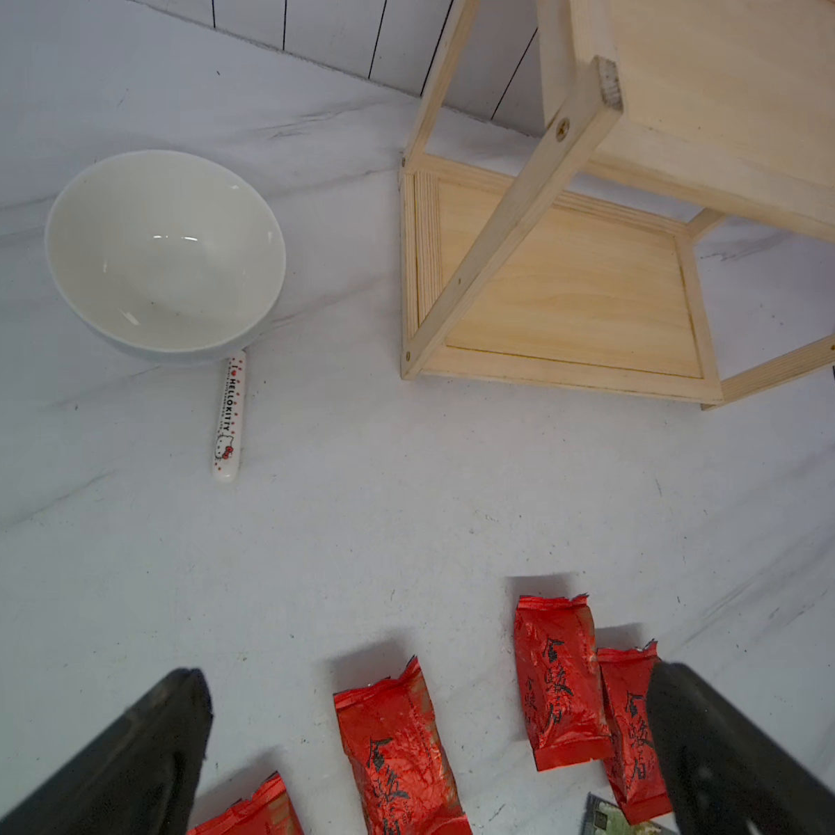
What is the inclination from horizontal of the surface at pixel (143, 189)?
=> 62°
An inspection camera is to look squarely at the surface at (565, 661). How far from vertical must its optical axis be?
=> 3°
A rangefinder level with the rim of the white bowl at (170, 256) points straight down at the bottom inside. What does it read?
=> 5.6 cm
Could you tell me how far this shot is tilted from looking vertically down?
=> 25°
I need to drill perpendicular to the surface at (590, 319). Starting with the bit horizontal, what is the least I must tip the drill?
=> 89°
